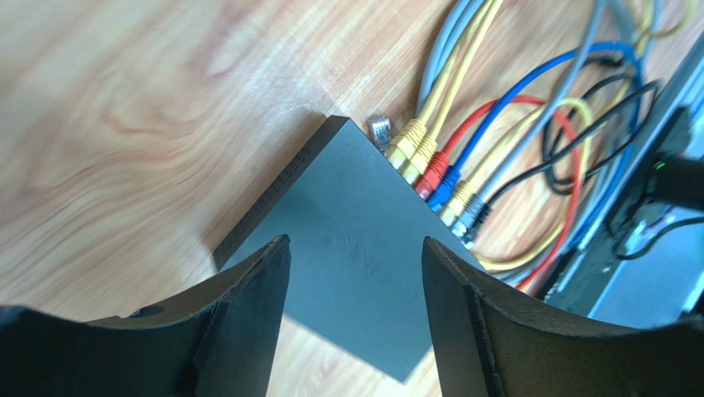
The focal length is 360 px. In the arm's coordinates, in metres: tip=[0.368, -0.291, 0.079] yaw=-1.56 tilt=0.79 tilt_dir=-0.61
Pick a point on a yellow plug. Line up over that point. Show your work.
Yellow plug: pixel (404, 144)
Spot straight below the gripper: (316, 220)
Gap right in the image ≈ 0.058 m
Gap up in the image ≈ 0.035 m
Image right, in the arm's axes = (cos(yaw), sin(yaw)) = (cos(-1.56), sin(-1.56)) = (0.011, -1.000)
Image up, in the arm's axes = (-sin(yaw), cos(yaw)) = (1.000, 0.011)
Move = gap right × image right + gap up × image up = 0.058 × (0.011, -1.000) + 0.035 × (1.000, 0.011) = (0.036, -0.058) m
Target = tip + move = (0.368, -0.291) + (0.036, -0.058) = (0.404, -0.349) m
Distance to move = √(0.036² + (-0.058)²) = 0.068 m
Already lined up (within 0.02 m)? 0.068 ≥ 0.02, so no
